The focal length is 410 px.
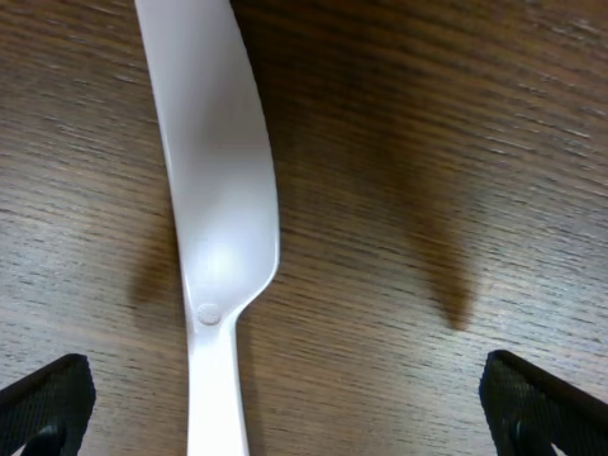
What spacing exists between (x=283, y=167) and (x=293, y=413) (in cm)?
7.7

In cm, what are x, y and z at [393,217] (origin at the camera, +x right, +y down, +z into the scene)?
(2.0, -0.2, 9.1)

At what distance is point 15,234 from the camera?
94mm

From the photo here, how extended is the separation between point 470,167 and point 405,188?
1.4cm

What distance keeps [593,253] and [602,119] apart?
0.032 meters

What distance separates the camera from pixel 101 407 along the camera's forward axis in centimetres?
12.2

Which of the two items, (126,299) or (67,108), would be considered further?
(126,299)

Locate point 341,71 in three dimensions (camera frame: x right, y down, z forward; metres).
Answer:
(0.007, -0.029, 0.077)

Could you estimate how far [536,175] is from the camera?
0.283 ft

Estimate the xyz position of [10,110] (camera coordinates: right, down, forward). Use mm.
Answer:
(-59, -24, 80)

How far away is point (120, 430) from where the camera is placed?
0.419ft

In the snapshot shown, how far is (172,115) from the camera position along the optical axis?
0.078 meters

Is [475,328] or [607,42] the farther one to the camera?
[475,328]

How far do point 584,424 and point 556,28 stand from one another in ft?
0.218

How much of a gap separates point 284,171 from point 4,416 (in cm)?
6.6

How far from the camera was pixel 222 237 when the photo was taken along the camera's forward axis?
89 mm

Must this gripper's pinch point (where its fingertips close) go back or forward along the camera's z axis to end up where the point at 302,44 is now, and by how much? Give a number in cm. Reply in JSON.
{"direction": "back", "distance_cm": 2.0}

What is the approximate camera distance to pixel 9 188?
0.290 feet

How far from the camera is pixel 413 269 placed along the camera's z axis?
9.8cm

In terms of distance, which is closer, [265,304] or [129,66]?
[129,66]

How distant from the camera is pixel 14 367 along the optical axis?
0.377 ft

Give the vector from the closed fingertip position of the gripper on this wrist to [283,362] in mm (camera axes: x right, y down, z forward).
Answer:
(-2, 3, 17)

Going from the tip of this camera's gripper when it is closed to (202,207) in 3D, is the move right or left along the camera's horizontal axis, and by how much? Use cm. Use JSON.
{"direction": "left", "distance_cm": 1.7}

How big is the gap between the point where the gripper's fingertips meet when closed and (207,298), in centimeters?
2.6
